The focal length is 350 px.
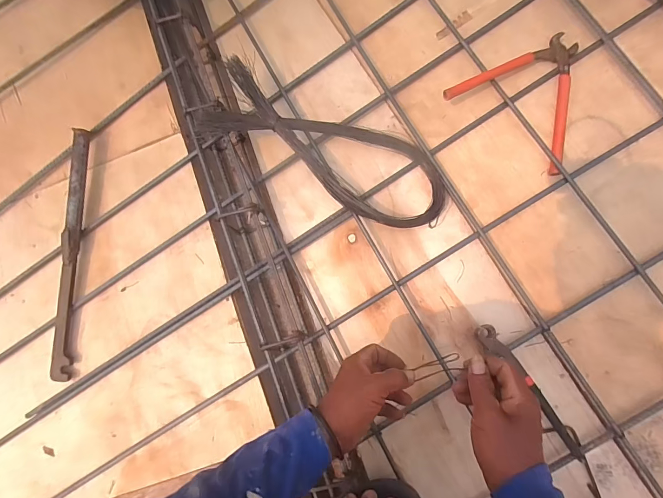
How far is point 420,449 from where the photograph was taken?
552 mm

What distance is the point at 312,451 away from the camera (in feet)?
1.15

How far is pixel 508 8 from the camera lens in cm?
57.2

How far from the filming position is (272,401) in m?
0.57

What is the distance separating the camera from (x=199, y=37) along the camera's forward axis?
2.134 ft

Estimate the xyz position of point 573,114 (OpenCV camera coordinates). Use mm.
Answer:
(381, -212, 557)

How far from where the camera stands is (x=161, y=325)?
0.60 m

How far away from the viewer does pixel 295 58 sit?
0.62m

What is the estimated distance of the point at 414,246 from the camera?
0.57 metres

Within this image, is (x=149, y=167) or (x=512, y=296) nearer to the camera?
(x=512, y=296)

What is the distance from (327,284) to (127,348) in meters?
0.35

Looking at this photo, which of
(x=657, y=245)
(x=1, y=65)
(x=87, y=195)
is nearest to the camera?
(x=657, y=245)

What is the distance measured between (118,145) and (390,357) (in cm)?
58.9

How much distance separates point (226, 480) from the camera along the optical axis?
326mm

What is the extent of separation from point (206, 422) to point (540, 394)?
50.8 cm

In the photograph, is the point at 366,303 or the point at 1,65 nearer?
the point at 366,303

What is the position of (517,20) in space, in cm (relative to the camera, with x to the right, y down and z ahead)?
(30.1, -36.8, 57.1)

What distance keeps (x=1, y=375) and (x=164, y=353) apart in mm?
299

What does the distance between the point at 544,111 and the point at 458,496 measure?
601 millimetres

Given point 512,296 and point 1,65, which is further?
point 1,65

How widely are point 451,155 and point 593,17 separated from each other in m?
0.29

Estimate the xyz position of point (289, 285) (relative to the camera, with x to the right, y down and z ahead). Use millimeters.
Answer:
(-75, 64, 628)

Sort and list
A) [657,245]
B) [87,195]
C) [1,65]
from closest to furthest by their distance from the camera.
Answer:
[657,245] < [87,195] < [1,65]
